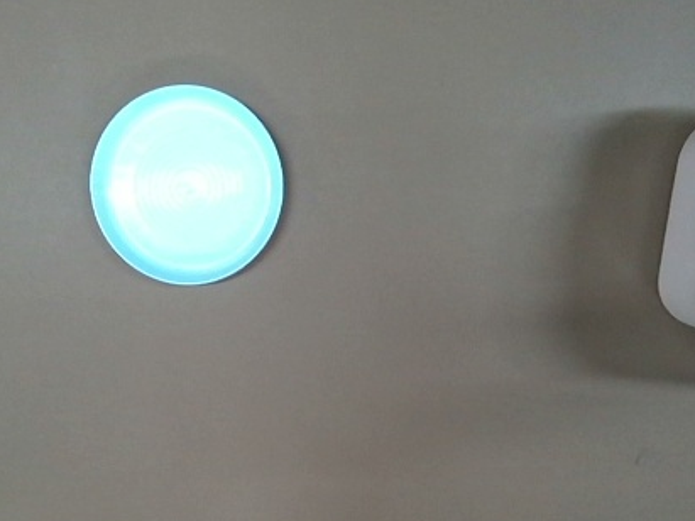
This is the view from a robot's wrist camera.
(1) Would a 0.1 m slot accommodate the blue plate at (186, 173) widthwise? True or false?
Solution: false
